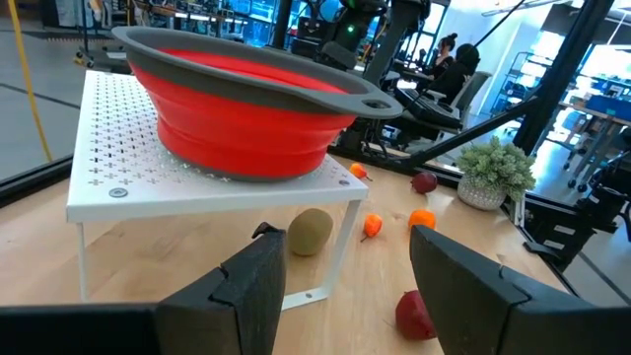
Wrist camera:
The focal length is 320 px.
In which direction and by how much should the end effector translate sideways to align with the red fruit at (415, 325), in millimeters? A rough figure will do. Format: JSON Positive means right.
=> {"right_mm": 83}
how far do I still have to push forward to be even with the red fruit at (415, 325)
Give it in millimeters. A rough figure will do. Format: JSON
=> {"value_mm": 143}
Up or down, and how much, to bring the fingers in line with the red fruit at (415, 325) in the wrist camera picture, in millimeters? A rough figure will do. Format: JSON Positive means up.
=> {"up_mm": -180}
